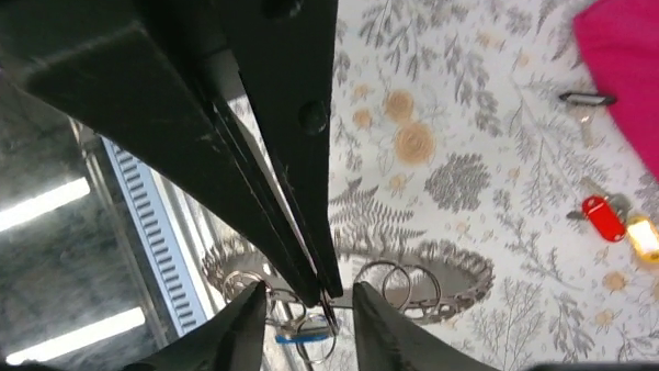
- To centre the red tag seen at (599, 212), which direction would be counterproductive to pan, right or left?
1) left 2) right
- 1)
- Is the statement 'the red tag seen at (599, 212) is to the left of the gripper, as the camera sees it' true or false?
1) true 2) false
- 2)
